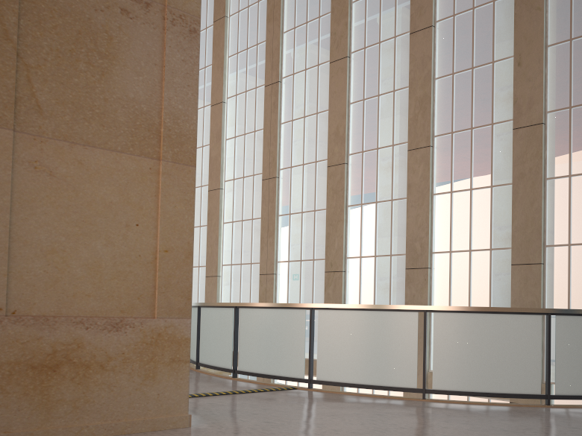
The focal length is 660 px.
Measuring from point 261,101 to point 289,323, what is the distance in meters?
13.4

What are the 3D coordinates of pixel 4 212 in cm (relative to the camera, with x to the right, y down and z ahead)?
(-316, -6, 724)

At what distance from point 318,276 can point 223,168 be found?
7.01 meters

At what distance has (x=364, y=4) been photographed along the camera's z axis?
22.1m

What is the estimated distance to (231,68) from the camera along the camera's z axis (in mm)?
27034

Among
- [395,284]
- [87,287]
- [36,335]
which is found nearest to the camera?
[36,335]

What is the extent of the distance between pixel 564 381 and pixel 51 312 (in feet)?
29.7

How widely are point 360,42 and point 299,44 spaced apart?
2.96 meters

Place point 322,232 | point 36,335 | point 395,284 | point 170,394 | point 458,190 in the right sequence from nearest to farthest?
point 36,335
point 170,394
point 458,190
point 395,284
point 322,232

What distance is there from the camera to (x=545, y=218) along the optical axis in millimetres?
16609

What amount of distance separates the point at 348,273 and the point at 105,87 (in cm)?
1393

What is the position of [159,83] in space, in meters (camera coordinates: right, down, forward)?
(-1.73, -1.75, 8.85)

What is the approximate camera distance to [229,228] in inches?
1023

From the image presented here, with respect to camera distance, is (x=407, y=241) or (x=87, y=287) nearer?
(x=87, y=287)

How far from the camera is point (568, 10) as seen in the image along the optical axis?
55.7 feet

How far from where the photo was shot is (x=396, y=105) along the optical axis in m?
20.6

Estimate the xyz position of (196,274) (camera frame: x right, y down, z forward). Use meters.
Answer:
(-3.93, 2.36, 27.29)

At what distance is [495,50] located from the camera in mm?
18336

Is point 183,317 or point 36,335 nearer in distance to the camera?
point 36,335

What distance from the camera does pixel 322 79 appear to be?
75.8 ft

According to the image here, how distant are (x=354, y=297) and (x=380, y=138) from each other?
5008 millimetres

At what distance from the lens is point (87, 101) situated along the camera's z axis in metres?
8.11

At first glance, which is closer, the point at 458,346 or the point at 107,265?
the point at 107,265
